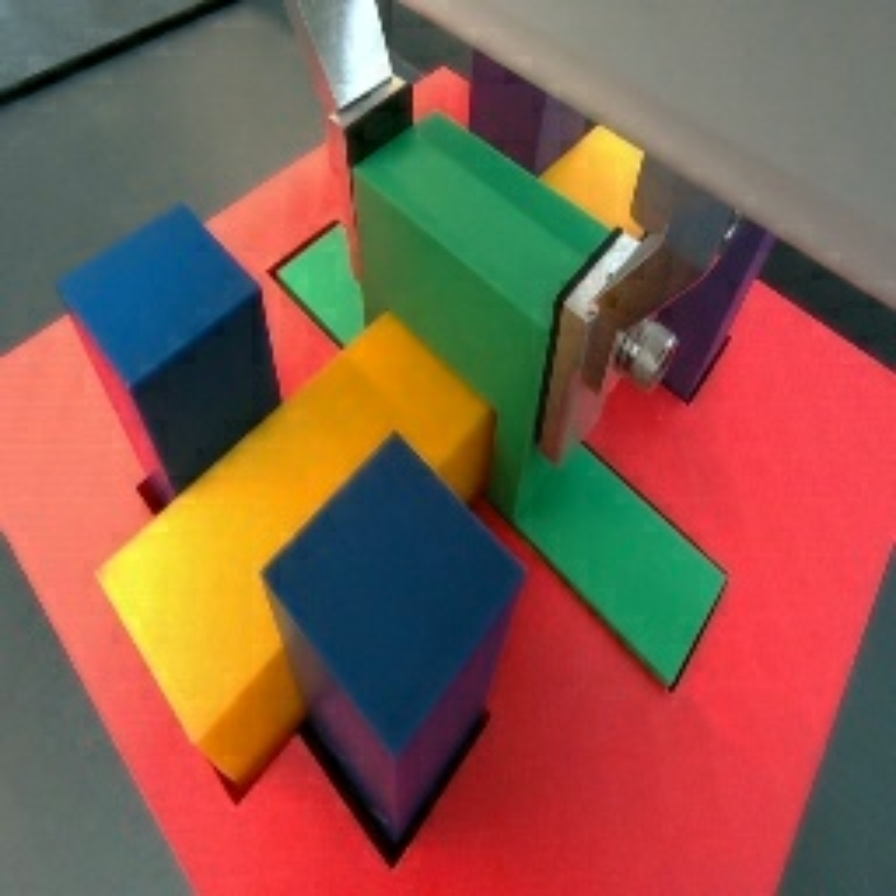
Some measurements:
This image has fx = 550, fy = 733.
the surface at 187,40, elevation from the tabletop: 0 mm
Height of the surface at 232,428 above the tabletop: 83 mm
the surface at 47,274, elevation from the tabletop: 0 mm
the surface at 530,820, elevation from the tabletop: 55 mm
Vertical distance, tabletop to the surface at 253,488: 82 mm
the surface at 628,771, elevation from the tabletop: 55 mm
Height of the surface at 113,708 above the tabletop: 54 mm
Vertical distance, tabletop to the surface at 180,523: 82 mm
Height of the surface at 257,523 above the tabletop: 82 mm
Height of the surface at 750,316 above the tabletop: 55 mm
